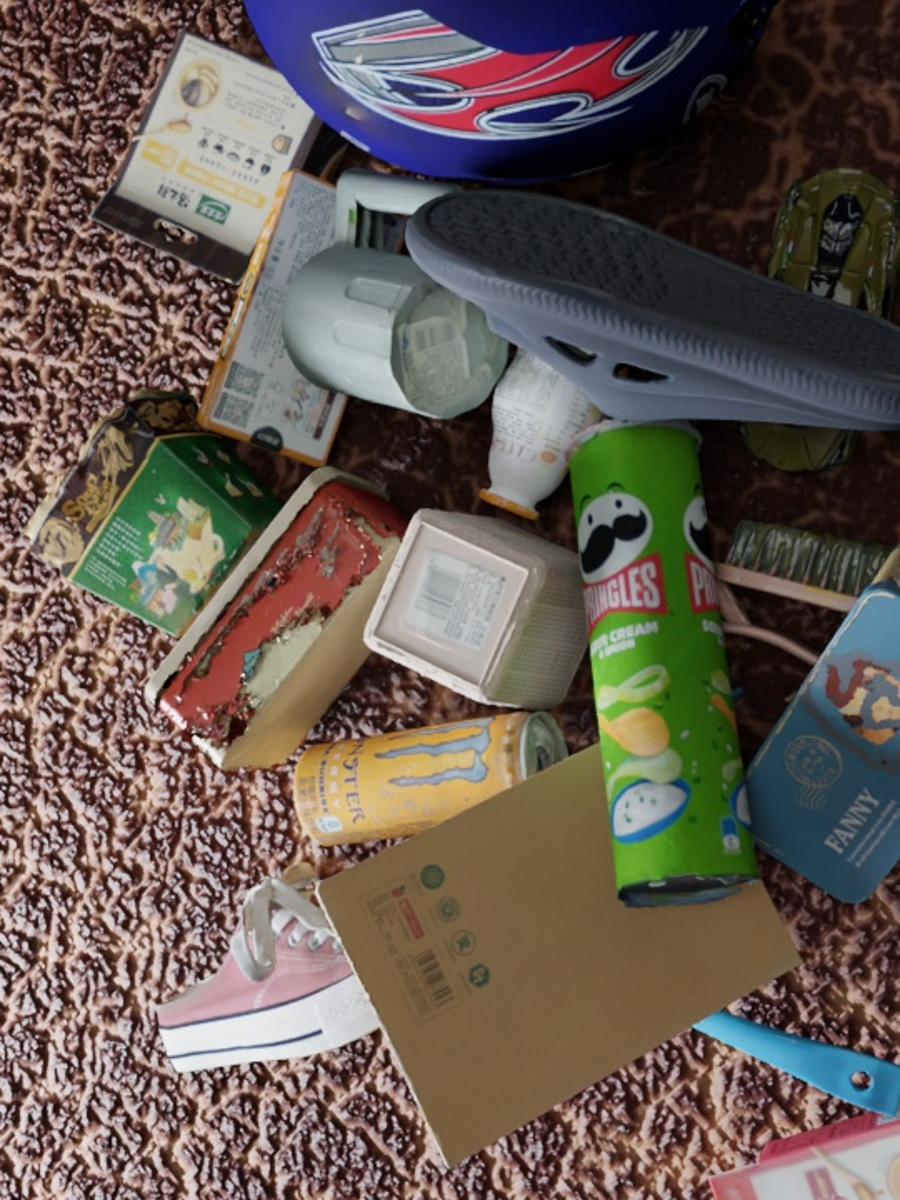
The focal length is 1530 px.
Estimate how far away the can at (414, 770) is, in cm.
83.2
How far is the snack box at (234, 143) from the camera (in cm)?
90.4
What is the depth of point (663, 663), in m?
0.722
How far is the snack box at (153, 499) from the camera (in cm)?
88.1
